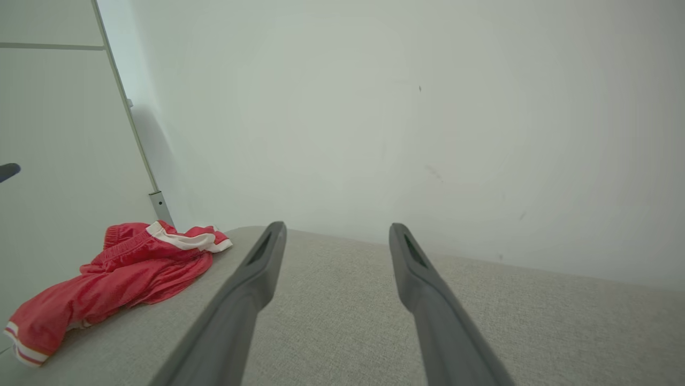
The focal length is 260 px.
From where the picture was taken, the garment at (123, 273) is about 33.5 cm away.
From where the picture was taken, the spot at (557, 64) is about 38.0 cm away.
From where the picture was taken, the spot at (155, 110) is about 103.7 cm away.
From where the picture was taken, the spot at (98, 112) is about 86.8 cm away.
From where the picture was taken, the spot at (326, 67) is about 58.1 cm away.
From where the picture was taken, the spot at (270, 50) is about 64.6 cm away.
